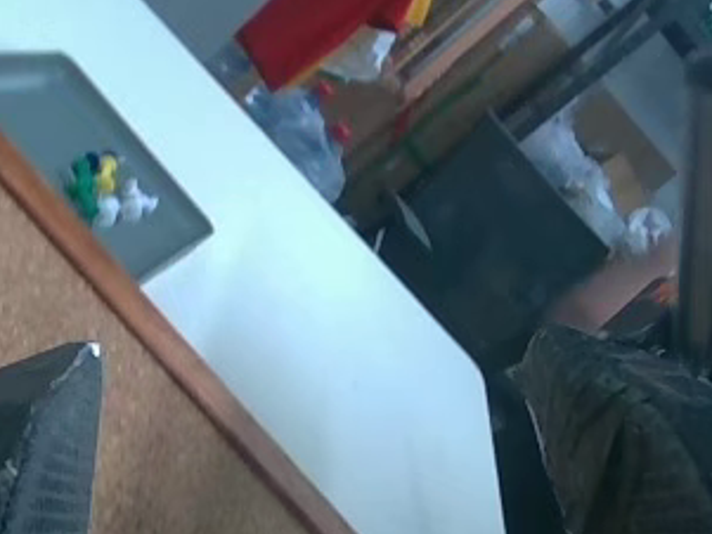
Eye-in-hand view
**Question:** What's the z-distance of pixel column 232, row 435 from the camera?
**Answer:** 0.254 m

**Question:** Estimate the distance that separates pixel column 559, row 440 and pixel column 91, row 348.
**Answer:** 0.055 m

**Question:** the depth at pixel column 117, row 461?
**Answer:** 0.204 m

